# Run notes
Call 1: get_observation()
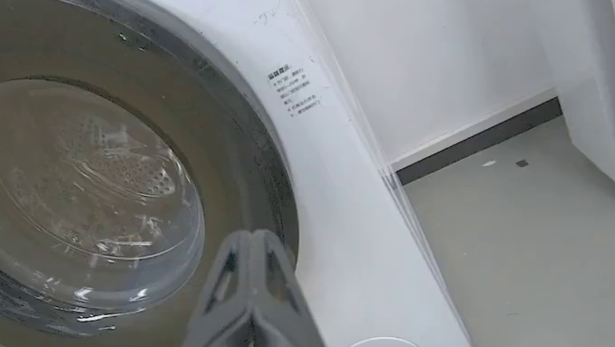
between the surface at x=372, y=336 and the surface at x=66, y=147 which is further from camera surface at x=372, y=336
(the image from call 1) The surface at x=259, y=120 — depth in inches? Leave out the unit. 14.6
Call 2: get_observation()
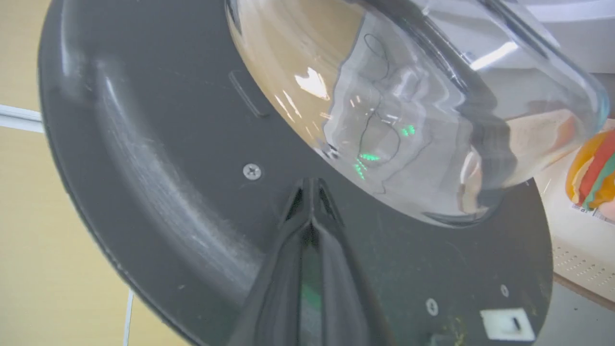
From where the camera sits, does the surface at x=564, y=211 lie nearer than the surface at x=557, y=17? Nope.
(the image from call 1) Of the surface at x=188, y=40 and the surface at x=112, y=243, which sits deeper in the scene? surface at x=112, y=243
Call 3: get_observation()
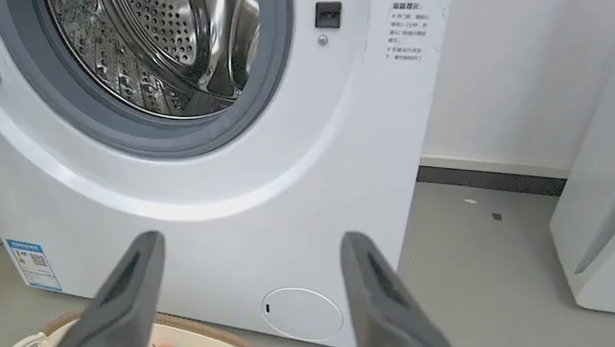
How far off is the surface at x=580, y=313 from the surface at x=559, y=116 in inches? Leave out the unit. 15.1
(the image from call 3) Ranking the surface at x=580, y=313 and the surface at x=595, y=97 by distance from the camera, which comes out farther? surface at x=595, y=97
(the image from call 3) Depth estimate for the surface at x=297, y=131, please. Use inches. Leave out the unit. 19.1
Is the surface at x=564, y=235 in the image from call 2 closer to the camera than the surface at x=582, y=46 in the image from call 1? Yep.
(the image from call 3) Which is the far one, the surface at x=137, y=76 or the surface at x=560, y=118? surface at x=560, y=118
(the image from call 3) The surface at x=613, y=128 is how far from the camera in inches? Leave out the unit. 28.0
